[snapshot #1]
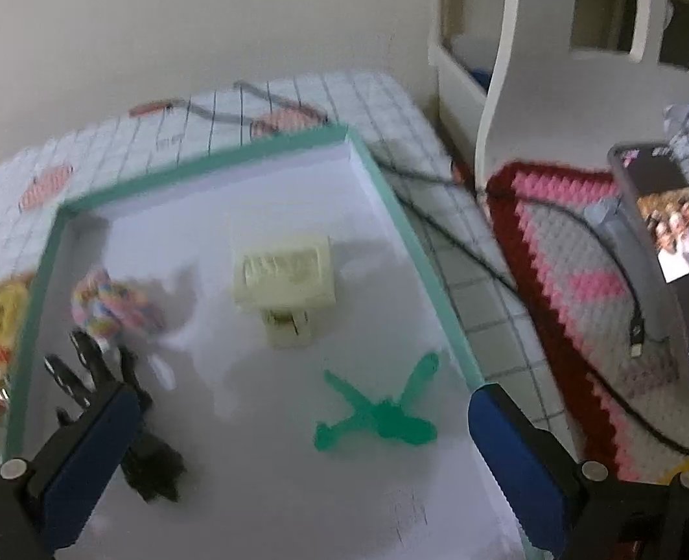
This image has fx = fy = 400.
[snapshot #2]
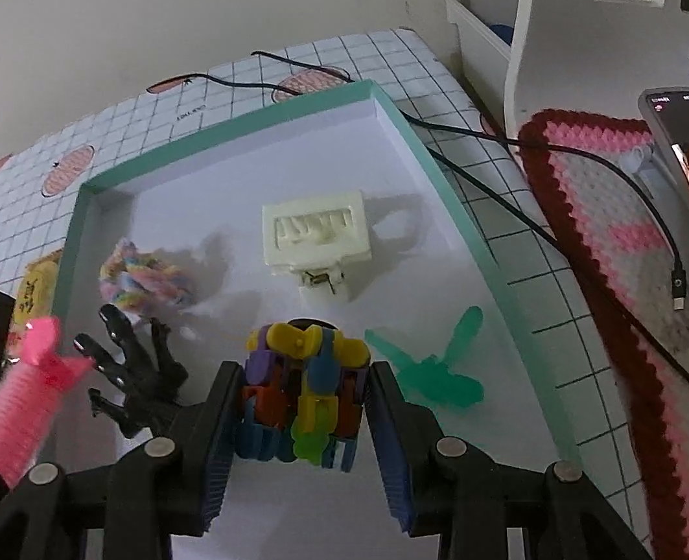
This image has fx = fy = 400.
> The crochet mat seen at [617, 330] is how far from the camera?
Estimated at 173 mm.
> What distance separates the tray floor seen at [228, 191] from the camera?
248 mm from the camera.
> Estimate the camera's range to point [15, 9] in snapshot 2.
273 mm.
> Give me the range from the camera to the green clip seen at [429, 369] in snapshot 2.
It's roughly 161 mm from the lens.
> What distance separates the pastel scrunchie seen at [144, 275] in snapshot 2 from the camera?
Roughly 185 mm.
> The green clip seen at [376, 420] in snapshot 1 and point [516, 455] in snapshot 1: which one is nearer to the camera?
It's point [516, 455] in snapshot 1.
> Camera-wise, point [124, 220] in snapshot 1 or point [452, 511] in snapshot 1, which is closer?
That would be point [452, 511] in snapshot 1.
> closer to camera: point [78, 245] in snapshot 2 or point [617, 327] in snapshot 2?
That's point [617, 327] in snapshot 2.
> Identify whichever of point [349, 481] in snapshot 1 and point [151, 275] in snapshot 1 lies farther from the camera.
I think point [151, 275] in snapshot 1.
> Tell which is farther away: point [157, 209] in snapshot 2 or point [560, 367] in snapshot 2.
Point [157, 209] in snapshot 2, by depth.
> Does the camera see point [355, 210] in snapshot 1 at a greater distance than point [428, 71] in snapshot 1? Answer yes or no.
No.
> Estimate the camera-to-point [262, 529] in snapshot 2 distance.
About 140 mm from the camera.
